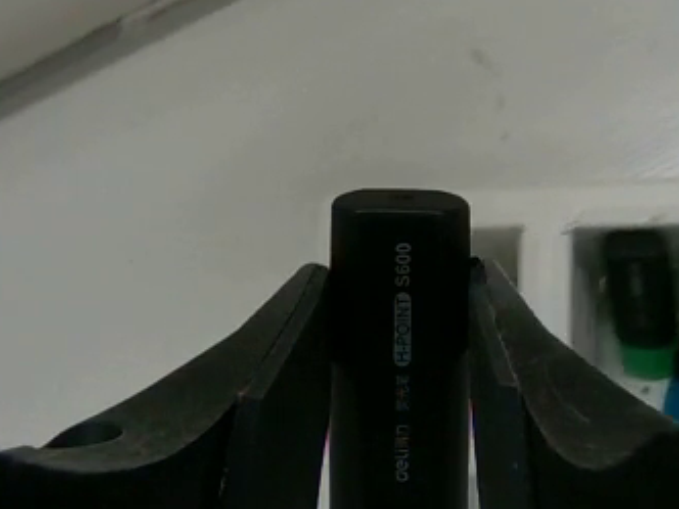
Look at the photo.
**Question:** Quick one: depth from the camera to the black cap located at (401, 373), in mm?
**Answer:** Approx. 142 mm

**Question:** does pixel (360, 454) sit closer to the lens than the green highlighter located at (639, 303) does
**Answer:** Yes

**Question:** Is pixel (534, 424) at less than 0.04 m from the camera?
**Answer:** No

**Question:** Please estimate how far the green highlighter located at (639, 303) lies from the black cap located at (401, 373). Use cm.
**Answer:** Approx. 18 cm

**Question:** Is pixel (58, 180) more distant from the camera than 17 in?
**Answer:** Yes

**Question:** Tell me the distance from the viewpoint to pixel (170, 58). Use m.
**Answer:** Approx. 0.55 m

